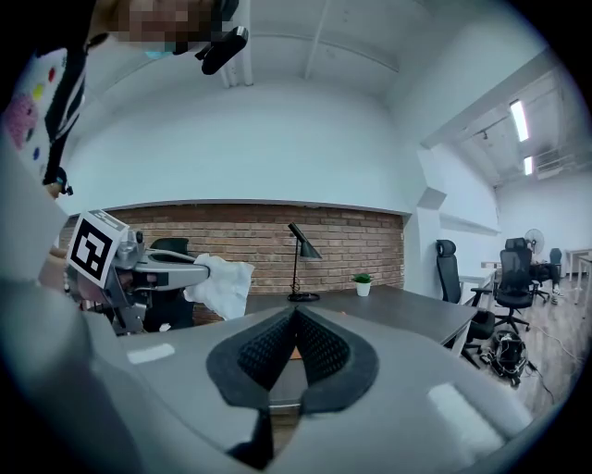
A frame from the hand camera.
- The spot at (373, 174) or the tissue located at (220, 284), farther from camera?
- the spot at (373, 174)
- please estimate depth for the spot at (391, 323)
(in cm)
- approximately 49.8 cm
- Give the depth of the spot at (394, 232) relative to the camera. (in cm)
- approximately 122.1 cm
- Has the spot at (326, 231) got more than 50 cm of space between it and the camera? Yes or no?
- yes
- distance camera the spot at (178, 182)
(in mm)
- approximately 847 mm
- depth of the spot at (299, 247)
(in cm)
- approximately 106.7 cm
